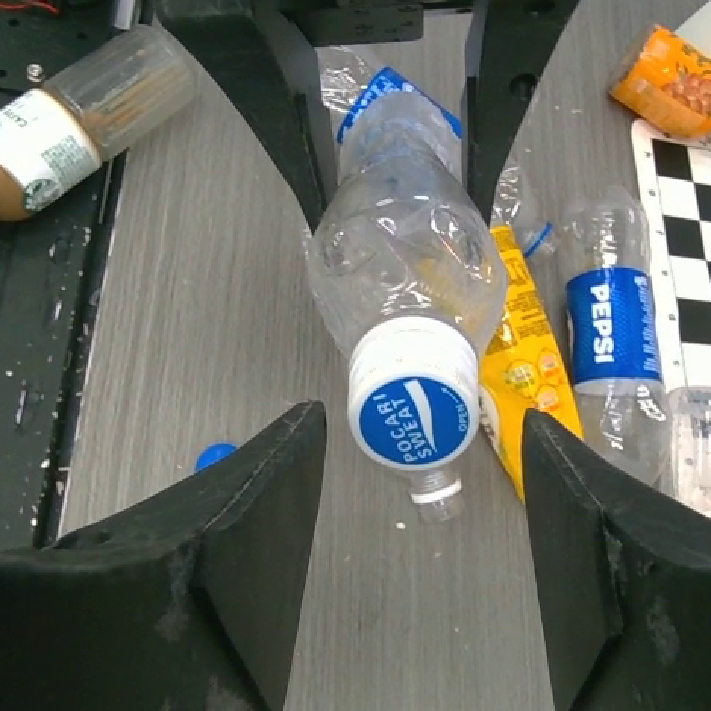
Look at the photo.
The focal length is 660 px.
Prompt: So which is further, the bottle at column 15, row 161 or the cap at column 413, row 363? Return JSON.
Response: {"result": "bottle"}

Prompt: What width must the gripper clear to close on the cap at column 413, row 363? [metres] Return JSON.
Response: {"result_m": 0.028}

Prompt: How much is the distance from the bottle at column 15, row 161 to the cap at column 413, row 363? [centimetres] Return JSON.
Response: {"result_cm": 32.6}

